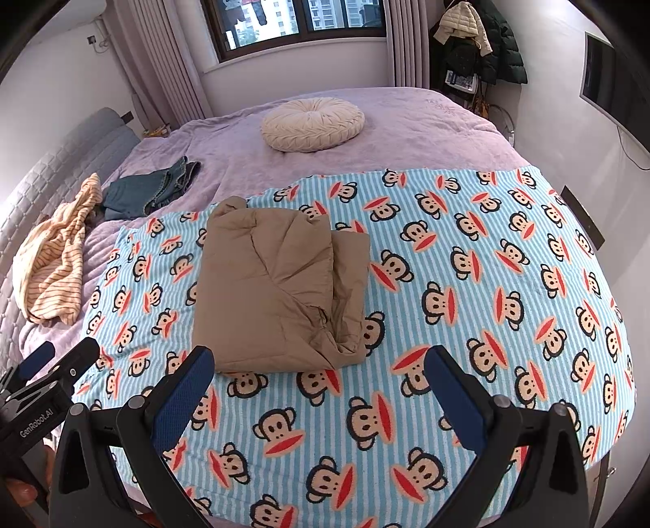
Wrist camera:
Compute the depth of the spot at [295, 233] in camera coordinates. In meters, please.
The depth is 0.387 m.
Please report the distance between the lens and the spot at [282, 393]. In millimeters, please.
Approximately 365 mm.
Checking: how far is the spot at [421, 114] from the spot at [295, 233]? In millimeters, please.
Roughly 898 mm.
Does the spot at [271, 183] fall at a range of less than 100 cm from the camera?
yes
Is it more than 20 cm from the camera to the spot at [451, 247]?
yes
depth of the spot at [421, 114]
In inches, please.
Its depth is about 32.7 in.
